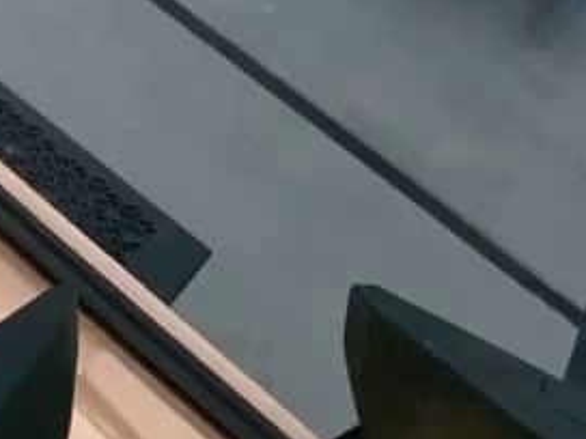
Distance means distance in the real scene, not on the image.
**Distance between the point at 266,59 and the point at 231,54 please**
0.108 m.

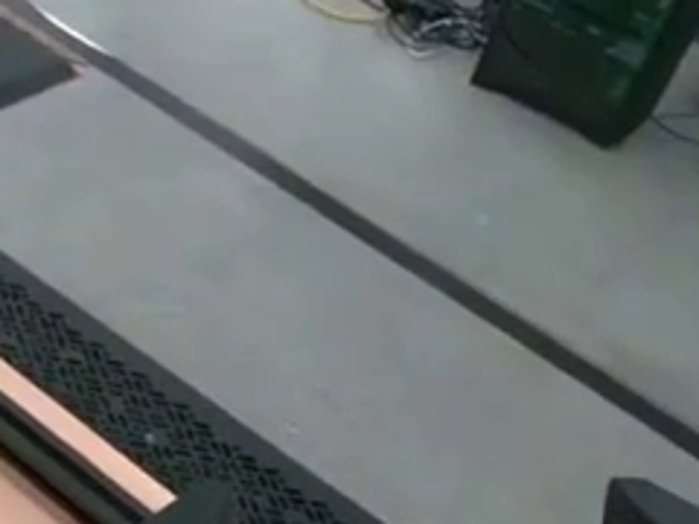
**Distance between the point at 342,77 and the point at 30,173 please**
0.952 m.

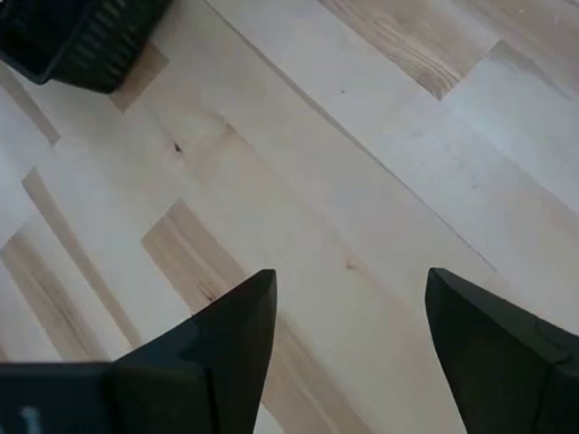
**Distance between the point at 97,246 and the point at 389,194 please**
0.189 m.

